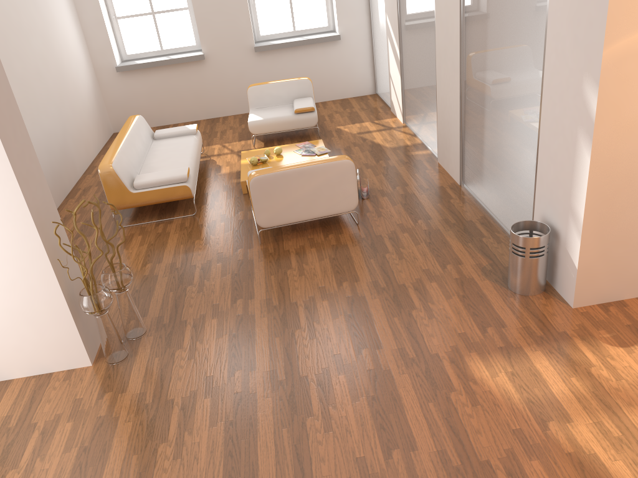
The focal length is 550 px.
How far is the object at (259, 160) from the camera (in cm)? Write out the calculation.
Edges: (248, 161), (268, 157)
True size ≈ 23.0 cm
Size in the image = √((268 − 248)² + (161 − 157)²) = 20 px
Distance from the camera = focal length × true size ÷ size in the image = 550 × 23.0 ÷ 20 = 632.5 cm
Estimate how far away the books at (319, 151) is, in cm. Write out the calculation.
Edges: (309, 148), (330, 150)
True size ≈ 24.8 cm
Size in the image = √((330 − 309)² + (150 − 148)²) = 21 px
Distance from the camera = focal length × true size ÷ size in the image = 550 × 24.8 ÷ 21 = 649.5 cm
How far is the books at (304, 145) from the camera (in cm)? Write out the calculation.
Edges: (296, 146), (315, 144)
True size ≈ 22.2 cm
Size in the image = √((315 − 296)² + (146 − 144)²) = 19 px
Distance from the camera = focal length × true size ÷ size in the image = 550 × 22.2 ÷ 19 = 642.6 cm
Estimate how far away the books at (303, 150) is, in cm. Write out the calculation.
Edges: (294, 151), (314, 151)
True size ≈ 24.5 cm
Size in the image = 314 − 294 = 20 px
Distance from the camera = focal length × true size ÷ size in the image = 550 × 24.5 ÷ 20 = 673.8 cm
